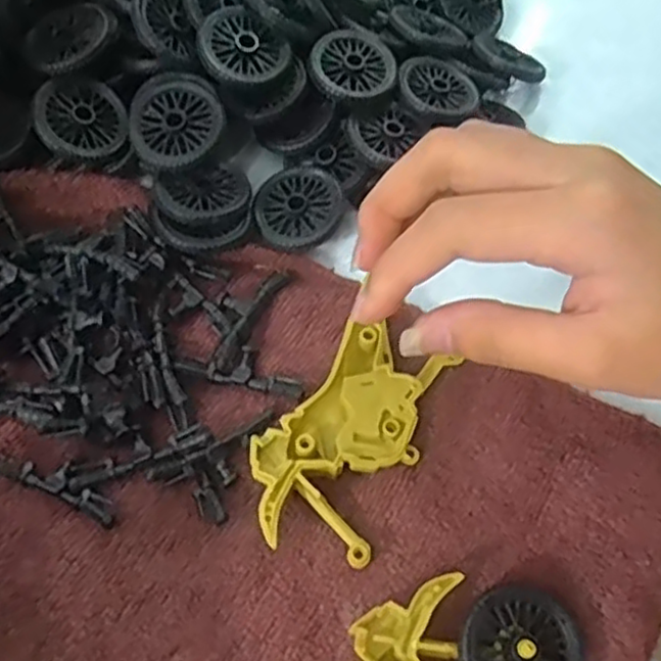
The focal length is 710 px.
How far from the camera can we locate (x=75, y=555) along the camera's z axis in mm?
235

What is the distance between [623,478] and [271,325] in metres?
0.139

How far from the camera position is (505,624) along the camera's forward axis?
8.67 inches

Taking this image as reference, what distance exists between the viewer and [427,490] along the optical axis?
0.806 ft

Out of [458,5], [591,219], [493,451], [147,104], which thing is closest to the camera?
[591,219]

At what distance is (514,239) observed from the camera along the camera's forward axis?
0.641 feet

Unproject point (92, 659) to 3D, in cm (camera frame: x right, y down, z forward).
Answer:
(-7.3, 10.1, 21.9)

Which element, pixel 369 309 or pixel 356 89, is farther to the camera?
pixel 356 89

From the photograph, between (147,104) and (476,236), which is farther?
(147,104)

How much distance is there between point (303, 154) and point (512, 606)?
0.639 ft

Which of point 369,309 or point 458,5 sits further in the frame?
point 458,5

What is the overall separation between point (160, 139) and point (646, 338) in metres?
0.197

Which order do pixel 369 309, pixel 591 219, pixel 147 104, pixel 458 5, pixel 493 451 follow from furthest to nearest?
pixel 458 5 > pixel 147 104 > pixel 493 451 > pixel 369 309 > pixel 591 219

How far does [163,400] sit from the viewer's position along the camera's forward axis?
252 mm

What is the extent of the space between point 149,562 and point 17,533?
0.045 metres

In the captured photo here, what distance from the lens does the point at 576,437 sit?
25.5 cm

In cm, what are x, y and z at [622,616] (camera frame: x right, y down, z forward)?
(9.5, 9.3, 22.8)

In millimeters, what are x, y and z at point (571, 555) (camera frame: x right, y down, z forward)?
(81, 75, 237)

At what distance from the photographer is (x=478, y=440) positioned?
0.256 m

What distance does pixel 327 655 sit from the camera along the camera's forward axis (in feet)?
0.728

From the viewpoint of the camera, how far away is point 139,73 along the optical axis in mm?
310

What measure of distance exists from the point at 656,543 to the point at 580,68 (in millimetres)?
241

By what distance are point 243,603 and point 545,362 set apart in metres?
0.121
